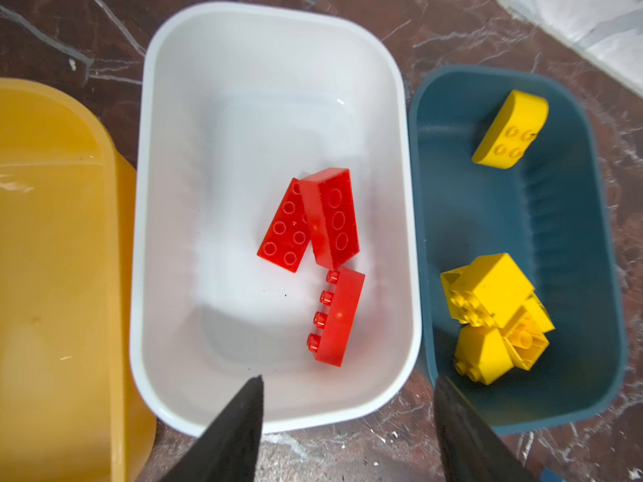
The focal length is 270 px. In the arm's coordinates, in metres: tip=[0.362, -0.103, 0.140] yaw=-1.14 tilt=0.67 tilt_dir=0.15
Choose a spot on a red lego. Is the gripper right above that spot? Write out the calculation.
Red lego: pixel (334, 322)
Going straight down, the gripper lands at: (312, 341)
Offset right in the picture ≈ 0.014 m
Offset up in the picture ≈ 0.013 m
Picture right, in the arm's axes = (cos(yaw), sin(yaw)) = (cos(-1.14), sin(-1.14)) = (0.418, -0.909)
Picture up, in the arm's axes = (-sin(yaw), cos(yaw)) = (0.909, 0.418)
Move = offset right × picture right + offset up × picture up = 0.014 × (0.418, -0.909) + 0.013 × (0.909, 0.418) = (0.018, -0.007) m
New position = tip + move = (0.362, -0.103) + (0.018, -0.007) = (0.380, -0.110) m
Length of the move = √(0.018² + (-0.007)²) = 0.019 m
Lined up (within 0.02 m)? 0.019 < 0.02, so yes
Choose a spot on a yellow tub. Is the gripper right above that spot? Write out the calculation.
Yellow tub: pixel (58, 419)
Going straight down, the gripper lands at: (312, 341)
Offset right in the picture ≈ -0.164 m
Offset up in the picture ≈ -0.043 m
Picture right, in the arm's axes = (cos(yaw), sin(yaw)) = (cos(-1.14), sin(-1.14)) = (0.418, -0.909)
Picture up, in the arm's axes = (-sin(yaw), cos(yaw)) = (0.909, 0.418)
Move = offset right × picture right + offset up × picture up = -0.164 × (0.418, -0.909) + (-0.043) × (0.909, 0.418) = (-0.108, 0.131) m
New position = tip + move = (0.362, -0.103) + (-0.108, 0.131) = (0.254, 0.028) m
Length of the move = √((-0.108)² + 0.131²) = 0.170 m
Lined up (within 0.02 m)? 0.170 ≥ 0.02, so no
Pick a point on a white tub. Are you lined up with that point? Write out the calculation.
White tub: pixel (275, 97)
Going straight down, the gripper lands at: (312, 341)
Offset right in the picture ≈ -0.035 m
Offset up in the picture ≈ 0.188 m
Picture right, in the arm's axes = (cos(yaw), sin(yaw)) = (cos(-1.14), sin(-1.14)) = (0.418, -0.909)
Picture up, in the arm's axes = (-sin(yaw), cos(yaw)) = (0.909, 0.418)
Move = offset right × picture right + offset up × picture up = -0.035 × (0.418, -0.909) + 0.188 × (0.909, 0.418) = (0.156, 0.110) m
New position = tip + move = (0.362, -0.103) + (0.156, 0.110) = (0.518, 0.007) m
Length of the move = √(0.156² + 0.110²) = 0.191 m
Lined up (within 0.02 m)? 0.191 ≥ 0.02, so no
